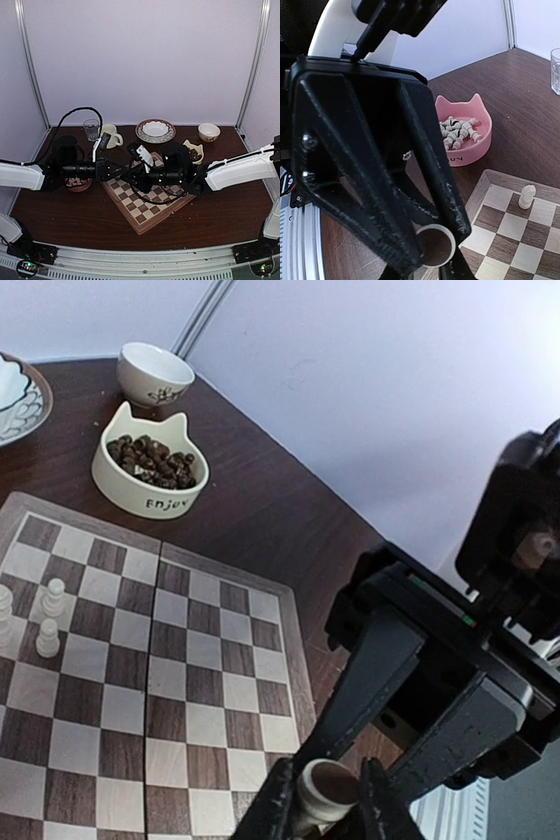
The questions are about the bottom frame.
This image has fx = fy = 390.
### What forward advance puts the fingertips level with the board seen at (117, 667)?
(1) 0.058 meters (2) 0.120 meters
2

### Should the TCP slide left or right to align with the board seen at (117, 667)?
(1) left (2) right
1

